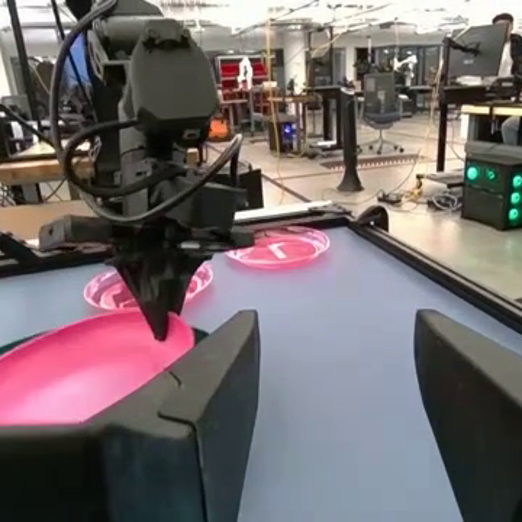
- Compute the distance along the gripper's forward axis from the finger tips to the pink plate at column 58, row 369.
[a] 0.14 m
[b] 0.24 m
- [b] 0.24 m
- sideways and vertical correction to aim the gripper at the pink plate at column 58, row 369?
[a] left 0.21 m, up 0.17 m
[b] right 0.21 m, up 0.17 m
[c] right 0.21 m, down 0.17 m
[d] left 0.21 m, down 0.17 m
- [d] left 0.21 m, down 0.17 m
